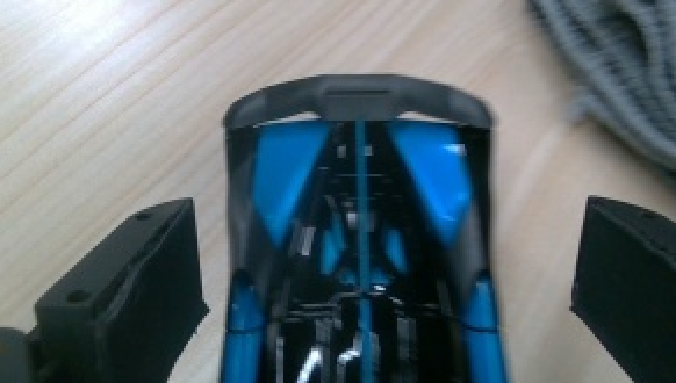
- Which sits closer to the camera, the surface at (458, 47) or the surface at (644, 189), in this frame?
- The surface at (644, 189).
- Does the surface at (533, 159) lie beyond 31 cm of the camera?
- No.
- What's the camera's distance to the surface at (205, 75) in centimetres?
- 17.7 cm.
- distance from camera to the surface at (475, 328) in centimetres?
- 10.9 cm.
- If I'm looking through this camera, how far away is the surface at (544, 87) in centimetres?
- 17.5 cm.
